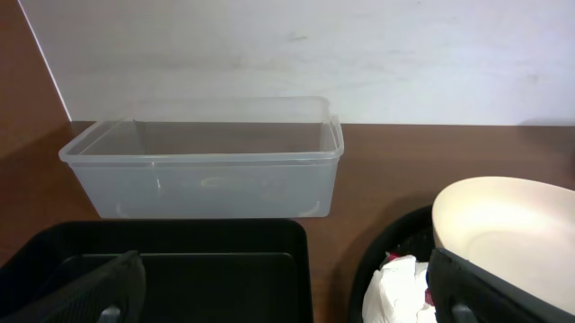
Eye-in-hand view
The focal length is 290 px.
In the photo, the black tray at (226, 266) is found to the left of the gripper.
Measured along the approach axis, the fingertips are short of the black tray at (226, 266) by 14.9 centimeters.
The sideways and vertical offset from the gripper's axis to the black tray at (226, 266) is 6.2 centimeters to the left and 15.4 centimeters down.
